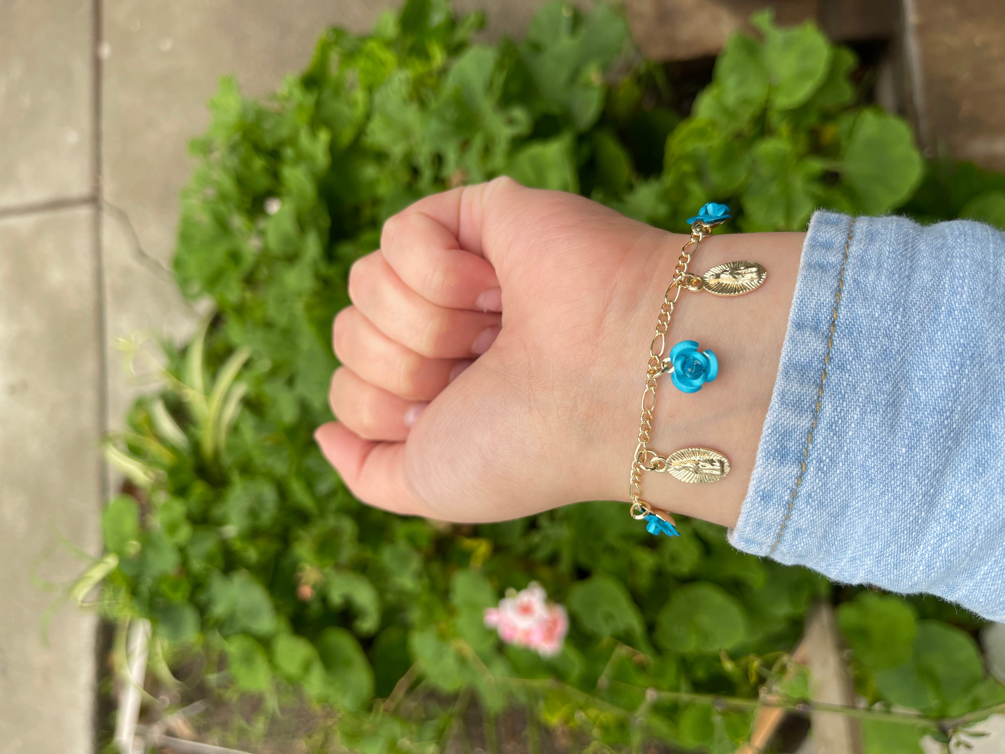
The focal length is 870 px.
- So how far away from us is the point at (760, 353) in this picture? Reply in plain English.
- Seen from the camera, the point at (760, 353) lies at a depth of 0.163 m.
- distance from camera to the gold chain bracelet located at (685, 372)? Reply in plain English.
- The gold chain bracelet located at (685, 372) has a depth from the camera of 0.160 m.
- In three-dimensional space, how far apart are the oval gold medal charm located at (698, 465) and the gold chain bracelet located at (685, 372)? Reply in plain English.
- The 3D distance between the oval gold medal charm located at (698, 465) and the gold chain bracelet located at (685, 372) comes to 0.018 m.
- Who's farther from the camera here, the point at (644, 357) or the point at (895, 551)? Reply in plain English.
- From the camera's viewpoint, the farther of the point at (644, 357) and the point at (895, 551) is the point at (644, 357).
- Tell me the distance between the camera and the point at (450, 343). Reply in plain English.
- The camera is separated from the point at (450, 343) by 0.212 m.
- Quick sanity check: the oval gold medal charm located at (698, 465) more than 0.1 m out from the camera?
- yep
